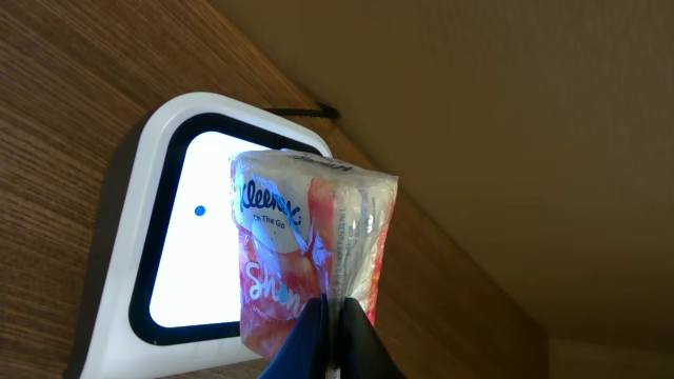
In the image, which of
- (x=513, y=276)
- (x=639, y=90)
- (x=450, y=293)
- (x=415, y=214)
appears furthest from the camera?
(x=513, y=276)

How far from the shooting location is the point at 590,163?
0.262 metres

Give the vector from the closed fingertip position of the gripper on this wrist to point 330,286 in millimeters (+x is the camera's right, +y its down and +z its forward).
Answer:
(-1, -9, -4)

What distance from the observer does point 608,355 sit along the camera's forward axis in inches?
23.24

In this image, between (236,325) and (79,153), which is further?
(79,153)

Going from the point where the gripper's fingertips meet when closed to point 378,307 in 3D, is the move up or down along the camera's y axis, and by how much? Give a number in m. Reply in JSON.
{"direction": "down", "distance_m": 0.074}

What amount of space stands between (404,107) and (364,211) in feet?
0.637

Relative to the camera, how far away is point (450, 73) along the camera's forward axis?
232 mm

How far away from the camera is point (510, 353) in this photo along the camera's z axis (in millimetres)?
511

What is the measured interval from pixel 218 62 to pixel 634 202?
348mm

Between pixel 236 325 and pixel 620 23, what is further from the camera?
pixel 620 23

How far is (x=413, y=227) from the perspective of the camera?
373 mm

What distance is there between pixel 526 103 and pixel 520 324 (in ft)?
1.536

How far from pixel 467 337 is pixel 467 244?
0.375 feet

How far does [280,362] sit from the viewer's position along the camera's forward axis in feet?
0.198

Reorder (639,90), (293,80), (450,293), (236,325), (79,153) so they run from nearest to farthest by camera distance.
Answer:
(236,325), (79,153), (639,90), (293,80), (450,293)

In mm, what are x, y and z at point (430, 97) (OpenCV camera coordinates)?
(72, -68, 253)

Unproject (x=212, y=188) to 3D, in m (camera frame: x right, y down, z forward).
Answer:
(-0.045, 0.000, 0.126)

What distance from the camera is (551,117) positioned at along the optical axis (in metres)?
0.237

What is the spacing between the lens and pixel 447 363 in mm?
380

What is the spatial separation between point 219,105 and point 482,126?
0.210m

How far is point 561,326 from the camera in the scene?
1.894 ft

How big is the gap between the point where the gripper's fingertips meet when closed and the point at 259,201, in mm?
40

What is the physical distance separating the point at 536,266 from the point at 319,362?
44.7 centimetres

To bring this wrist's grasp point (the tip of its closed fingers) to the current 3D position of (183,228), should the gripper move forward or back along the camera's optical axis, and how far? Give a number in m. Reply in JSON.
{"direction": "forward", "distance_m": 0.025}

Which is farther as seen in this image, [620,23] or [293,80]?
[293,80]

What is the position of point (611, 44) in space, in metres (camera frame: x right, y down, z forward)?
(0.154, -0.080, 0.187)
